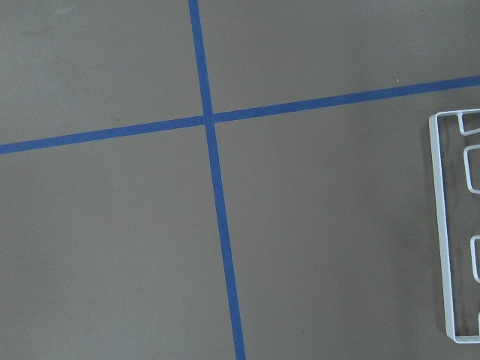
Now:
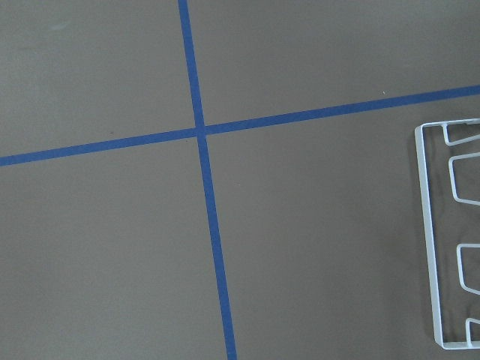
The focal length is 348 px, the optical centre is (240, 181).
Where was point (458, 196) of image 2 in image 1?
[473, 187]
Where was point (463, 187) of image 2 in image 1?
[478, 178]
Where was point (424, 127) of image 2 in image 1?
[438, 116]
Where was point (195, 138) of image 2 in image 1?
[203, 126]
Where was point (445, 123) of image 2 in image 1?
[460, 112]
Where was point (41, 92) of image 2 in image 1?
[45, 78]
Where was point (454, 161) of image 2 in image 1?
[469, 151]
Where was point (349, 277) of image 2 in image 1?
[360, 269]
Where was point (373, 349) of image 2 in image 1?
[383, 342]
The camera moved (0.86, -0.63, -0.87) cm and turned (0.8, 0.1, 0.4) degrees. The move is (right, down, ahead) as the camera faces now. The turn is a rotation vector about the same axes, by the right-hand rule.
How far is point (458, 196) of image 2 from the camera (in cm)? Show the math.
In image 1: (473, 187)
Lens distortion: small
With the camera's turn undone = (473, 187) rotated by (-0.8, -0.1, -0.4) degrees = (472, 190)
Parallax in x = 472 - 458 = 14 px
Pixels from centre = 472 - 240 = 232 px
Depth = (focal length * move right - pixels from centre * move ahead) / parallax = (348 * 0.86 - 232 * (-0.87)) / 14 = (299.28 - (-201.84)) / 14 = 501.12 / 14 = 35.8 cm
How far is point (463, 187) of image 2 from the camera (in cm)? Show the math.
In image 1: (478, 178)
Lens distortion: small
With the camera's turn undone = (478, 178) rotated by (-0.8, -0.1, -0.4) degrees = (477, 181)
Parallax in x = 477 - 463 = 14 px
Pixels from centre = 477 - 240 = 237 px
Depth = (focal length * move right - pixels from centre * move ahead) / parallax = (348 * 0.86 - 237 * (-0.87)) / 14 = (299.28 - (-206.19)) / 14 = 505.47 / 14 = 36.1 cm
